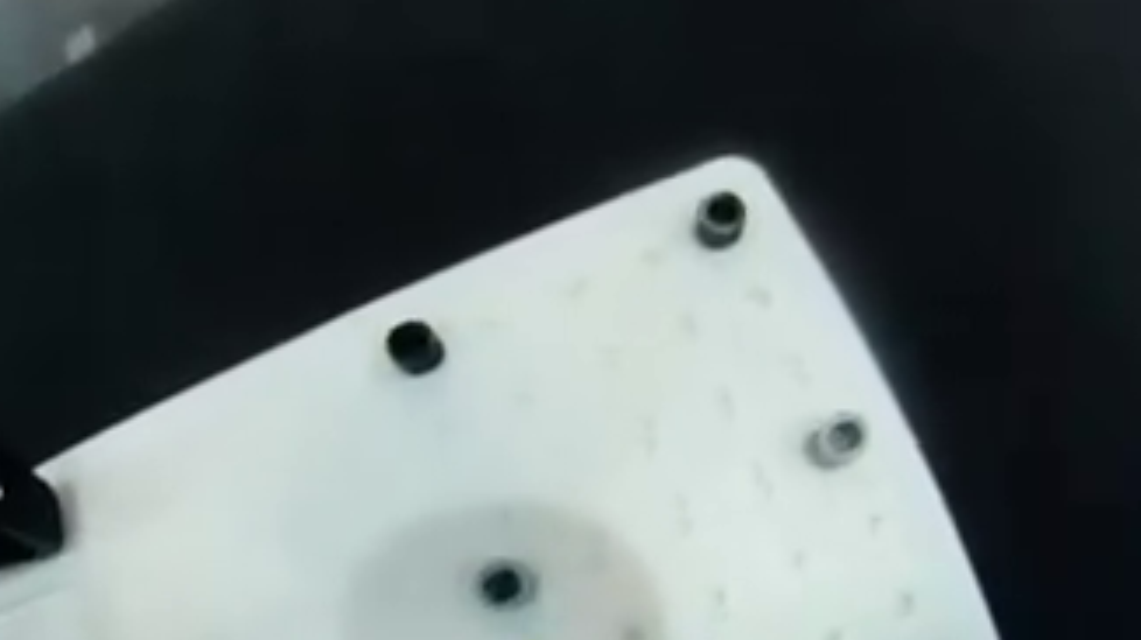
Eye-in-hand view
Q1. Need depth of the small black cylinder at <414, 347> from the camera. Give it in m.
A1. Maybe 0.170 meters.

